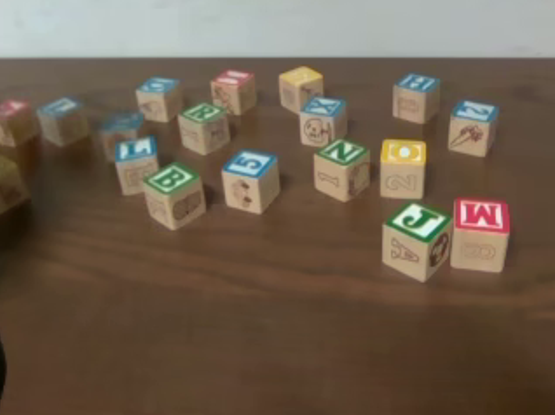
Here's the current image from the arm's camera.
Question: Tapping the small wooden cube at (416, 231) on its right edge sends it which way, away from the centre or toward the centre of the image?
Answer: Toward the centre.

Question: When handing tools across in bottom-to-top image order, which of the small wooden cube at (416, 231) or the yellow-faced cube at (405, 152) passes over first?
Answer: The small wooden cube.

